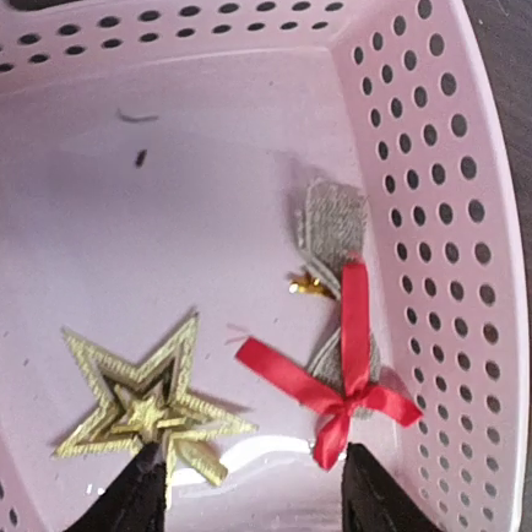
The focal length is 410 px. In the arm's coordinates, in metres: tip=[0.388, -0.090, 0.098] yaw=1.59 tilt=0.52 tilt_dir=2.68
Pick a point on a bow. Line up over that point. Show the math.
Bow: pixel (348, 400)
Where the gripper would land: (206, 378)
Offset right in the image: about 0.065 m
Offset up in the image: about -0.013 m
Image right, in the arm's axes = (cos(yaw), sin(yaw)) = (cos(1.59), sin(1.59)) = (-0.019, 1.000)
Image up, in the arm's axes = (-sin(yaw), cos(yaw)) = (-1.000, -0.019)
Move = offset right * image right + offset up * image up = 0.065 * (-0.019, 1.000) + (-0.013) * (-1.000, -0.019) = (0.012, 0.065) m
New position = tip + move = (0.388, -0.090) + (0.012, 0.065) = (0.400, -0.025) m
Length of the move = sqrt(0.012^2 + 0.065^2) = 0.066 m
Lined up already (within 0.02 m)? 0.066 >= 0.02, so no
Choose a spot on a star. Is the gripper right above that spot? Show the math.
Star: pixel (148, 410)
Where the gripper would land: (206, 378)
Offset right in the image: about -0.025 m
Offset up in the image: about -0.014 m
Image right, in the arm's axes = (cos(yaw), sin(yaw)) = (cos(1.59), sin(1.59)) = (-0.019, 1.000)
Image up, in the arm's axes = (-sin(yaw), cos(yaw)) = (-1.000, -0.019)
Move = offset right * image right + offset up * image up = -0.025 * (-0.019, 1.000) + (-0.014) * (-1.000, -0.019) = (0.014, -0.025) m
New position = tip + move = (0.388, -0.090) + (0.014, -0.025) = (0.402, -0.115) m
Length of the move = sqrt(0.014^2 + (-0.025)^2) = 0.029 m
Lined up (within 0.02 m)? 0.029 >= 0.02, so no
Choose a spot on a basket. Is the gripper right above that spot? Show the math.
Basket: pixel (32, 250)
Where the gripper would land: (206, 378)
Offset right in the image: about -0.073 m
Offset up in the image: about 0.054 m
Image right, in the arm's axes = (cos(yaw), sin(yaw)) = (cos(1.59), sin(1.59)) = (-0.019, 1.000)
Image up, in the arm's axes = (-sin(yaw), cos(yaw)) = (-1.000, -0.019)
Move = offset right * image right + offset up * image up = -0.073 * (-0.019, 1.000) + 0.054 * (-1.000, -0.019) = (-0.053, -0.074) m
New position = tip + move = (0.388, -0.090) + (-0.053, -0.074) = (0.335, -0.164) m
Length of the move = sqrt((-0.053)^2 + (-0.074)^2) = 0.091 m
Lined up (within 0.02 m)? 0.091 >= 0.02, so no
